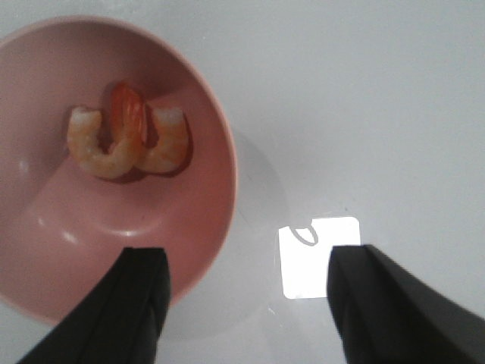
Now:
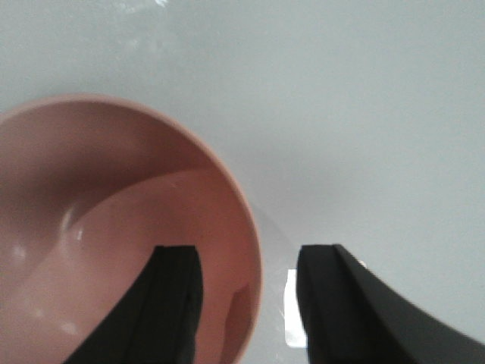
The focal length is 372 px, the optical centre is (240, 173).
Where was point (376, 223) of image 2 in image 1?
[323, 129]
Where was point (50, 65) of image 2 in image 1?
out of view
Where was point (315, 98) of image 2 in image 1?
[265, 17]
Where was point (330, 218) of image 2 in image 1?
[283, 127]
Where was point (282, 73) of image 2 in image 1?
out of view
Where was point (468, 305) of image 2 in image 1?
[405, 197]
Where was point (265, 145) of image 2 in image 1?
[221, 63]
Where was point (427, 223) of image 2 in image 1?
[368, 126]
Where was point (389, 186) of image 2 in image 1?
[333, 95]
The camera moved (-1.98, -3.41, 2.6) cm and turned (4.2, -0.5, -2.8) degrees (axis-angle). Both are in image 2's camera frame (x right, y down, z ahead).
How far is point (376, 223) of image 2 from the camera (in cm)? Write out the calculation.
In image 1: (323, 129)
Lens distortion: small
With the camera's turn undone = (323, 129) rotated by (-4.2, 0.5, 2.8) degrees = (327, 161)
Parallax in y = 161 − 223 = -62 px
Pixels from centre = 161 − 173 = -12 px
Depth = (focal length × move down − pixels from centre × move ahead) ÷ parallax = (372 × (-3.41) − (-12) × 2.6) ÷ (-62) = (-1268.52 − (-31.2)) ÷ (-62) = -1237.32 ÷ (-62) = 20.0 cm
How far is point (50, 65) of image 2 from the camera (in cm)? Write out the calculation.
In image 1: out of view, so can't triangulate
Depth ≈ 20.6 cm
